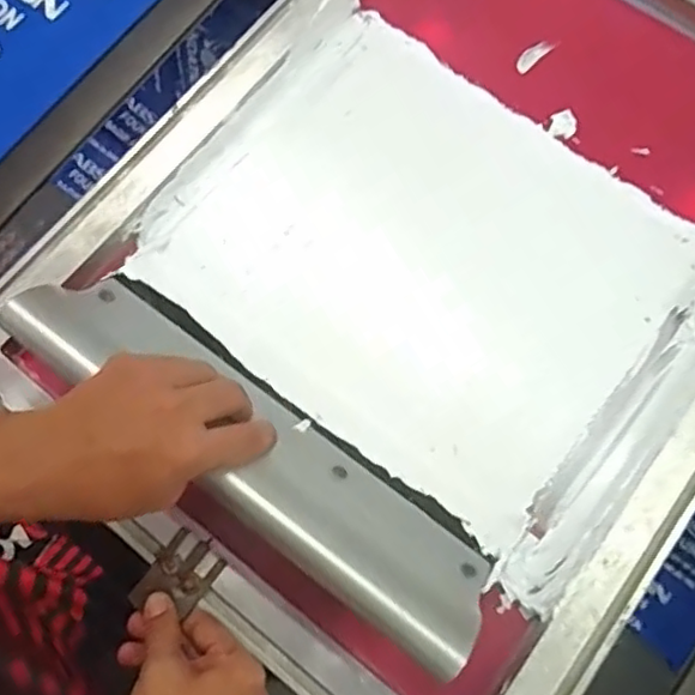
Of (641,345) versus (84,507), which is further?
(641,345)

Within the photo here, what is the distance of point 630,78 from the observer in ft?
1.937

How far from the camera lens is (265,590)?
47.5 cm

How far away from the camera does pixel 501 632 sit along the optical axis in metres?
0.492

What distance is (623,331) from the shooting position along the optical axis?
21.54 inches

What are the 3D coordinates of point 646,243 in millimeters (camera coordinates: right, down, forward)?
(235, -82, 563)

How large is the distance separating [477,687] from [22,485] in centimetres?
31.6

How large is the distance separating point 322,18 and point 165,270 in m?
0.255

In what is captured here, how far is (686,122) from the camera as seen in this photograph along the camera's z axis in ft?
1.911

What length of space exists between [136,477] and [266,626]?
0.164m

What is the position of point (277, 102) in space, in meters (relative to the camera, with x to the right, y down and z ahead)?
(-0.058, -0.202, 0.582)

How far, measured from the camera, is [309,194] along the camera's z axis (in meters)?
0.568

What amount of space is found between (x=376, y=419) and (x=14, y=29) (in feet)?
1.552

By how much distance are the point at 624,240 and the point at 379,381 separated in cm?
22.5

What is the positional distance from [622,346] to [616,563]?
160mm

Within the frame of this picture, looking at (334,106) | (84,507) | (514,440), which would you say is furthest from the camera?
(334,106)

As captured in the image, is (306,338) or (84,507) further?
(306,338)

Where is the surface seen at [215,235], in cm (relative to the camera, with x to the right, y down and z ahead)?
(-10.4, -8.8, 55.8)

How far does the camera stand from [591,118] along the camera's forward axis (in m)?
0.586

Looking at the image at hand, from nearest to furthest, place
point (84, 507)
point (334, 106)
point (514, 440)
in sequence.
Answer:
1. point (84, 507)
2. point (514, 440)
3. point (334, 106)

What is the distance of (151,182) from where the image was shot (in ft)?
1.793

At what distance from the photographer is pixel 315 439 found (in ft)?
1.596

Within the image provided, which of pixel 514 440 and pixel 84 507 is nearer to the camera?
pixel 84 507
